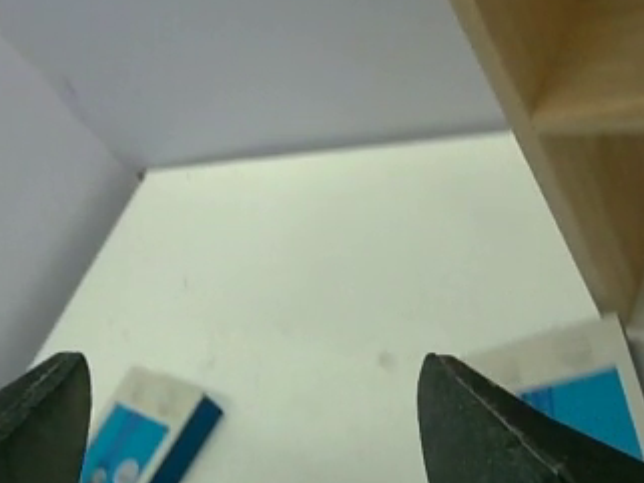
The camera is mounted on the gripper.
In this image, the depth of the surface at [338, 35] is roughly 75.8 centimeters.
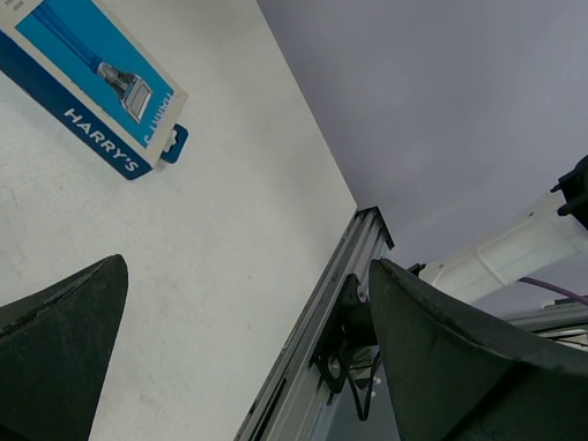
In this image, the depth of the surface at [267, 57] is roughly 71.7 centimeters.
